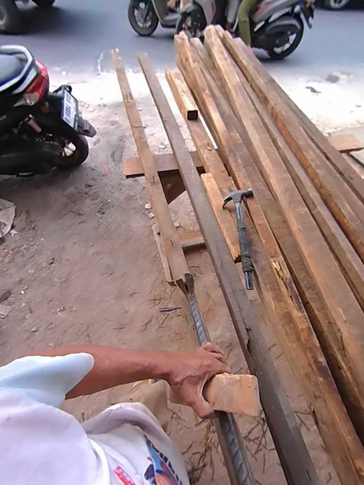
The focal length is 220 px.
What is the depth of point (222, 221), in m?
0.780
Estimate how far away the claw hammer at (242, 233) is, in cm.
70.9
